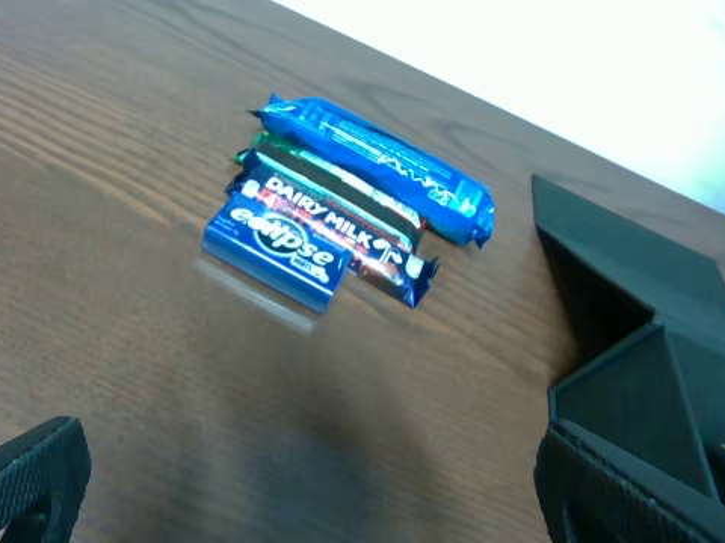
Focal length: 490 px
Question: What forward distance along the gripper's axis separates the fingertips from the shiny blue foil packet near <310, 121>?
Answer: The shiny blue foil packet near <310, 121>: 10.7 inches.

